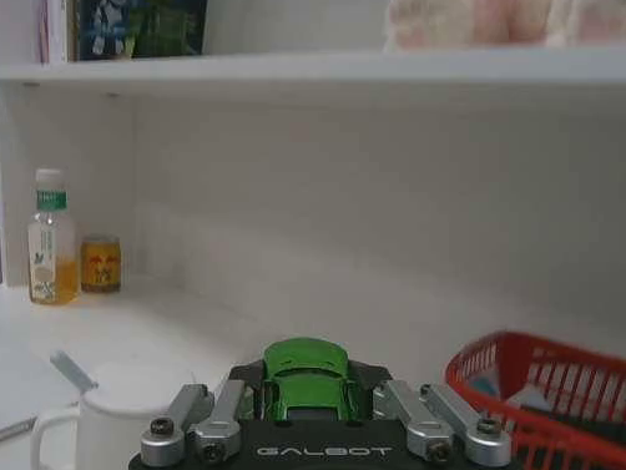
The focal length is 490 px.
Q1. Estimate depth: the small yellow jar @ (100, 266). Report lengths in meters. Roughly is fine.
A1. The depth of the small yellow jar @ (100, 266) is 0.80 m.

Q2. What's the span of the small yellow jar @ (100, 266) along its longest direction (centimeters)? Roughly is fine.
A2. Along its longest axis, the small yellow jar @ (100, 266) measures 9 cm.

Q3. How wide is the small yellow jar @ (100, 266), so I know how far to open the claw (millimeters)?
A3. To fit around the small yellow jar @ (100, 266), the fingers should spread 64 mm.

